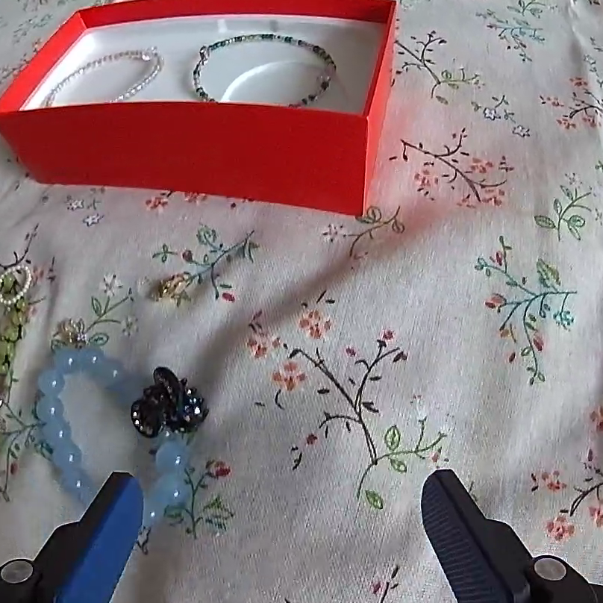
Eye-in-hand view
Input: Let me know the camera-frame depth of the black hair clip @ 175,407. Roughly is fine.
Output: Approximately 15 cm
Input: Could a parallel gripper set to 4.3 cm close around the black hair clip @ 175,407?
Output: Yes
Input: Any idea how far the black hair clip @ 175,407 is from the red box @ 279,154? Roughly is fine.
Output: Approximately 10 cm
